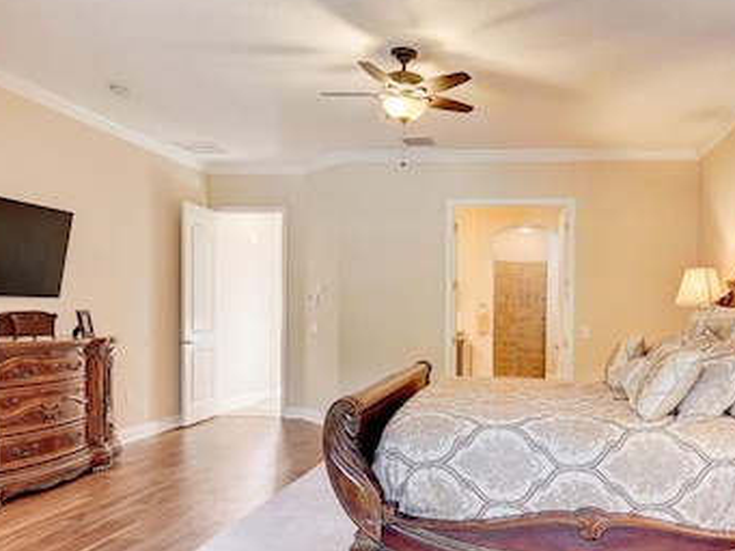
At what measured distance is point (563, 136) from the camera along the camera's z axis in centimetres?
495

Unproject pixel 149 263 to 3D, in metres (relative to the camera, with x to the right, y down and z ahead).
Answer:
(-1.98, -0.07, 6.10)

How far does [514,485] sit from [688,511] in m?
0.71

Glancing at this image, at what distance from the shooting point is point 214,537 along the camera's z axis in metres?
3.23

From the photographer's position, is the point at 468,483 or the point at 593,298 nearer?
the point at 468,483

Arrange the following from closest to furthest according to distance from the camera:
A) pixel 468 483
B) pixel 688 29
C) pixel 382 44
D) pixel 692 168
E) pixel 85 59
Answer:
pixel 468 483 → pixel 688 29 → pixel 382 44 → pixel 85 59 → pixel 692 168

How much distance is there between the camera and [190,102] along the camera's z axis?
488 centimetres

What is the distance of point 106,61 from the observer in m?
4.23

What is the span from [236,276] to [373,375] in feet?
9.76

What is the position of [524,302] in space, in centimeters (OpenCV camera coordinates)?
(243, 42, 840)

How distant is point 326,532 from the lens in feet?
10.4

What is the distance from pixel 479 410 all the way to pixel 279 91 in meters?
2.96

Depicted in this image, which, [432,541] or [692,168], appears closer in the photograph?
[432,541]

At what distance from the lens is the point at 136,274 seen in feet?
19.5

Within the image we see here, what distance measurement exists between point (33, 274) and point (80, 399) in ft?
3.17

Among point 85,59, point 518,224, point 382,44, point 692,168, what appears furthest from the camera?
point 518,224

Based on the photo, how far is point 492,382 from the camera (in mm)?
3392

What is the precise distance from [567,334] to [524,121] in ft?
6.82

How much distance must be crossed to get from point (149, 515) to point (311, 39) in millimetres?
2959

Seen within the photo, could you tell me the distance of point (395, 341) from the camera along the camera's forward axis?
5.82m

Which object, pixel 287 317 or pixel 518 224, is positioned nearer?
pixel 287 317

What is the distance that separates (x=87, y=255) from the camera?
539cm

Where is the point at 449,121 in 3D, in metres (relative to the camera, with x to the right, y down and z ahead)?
(0.72, -1.26, 4.84)
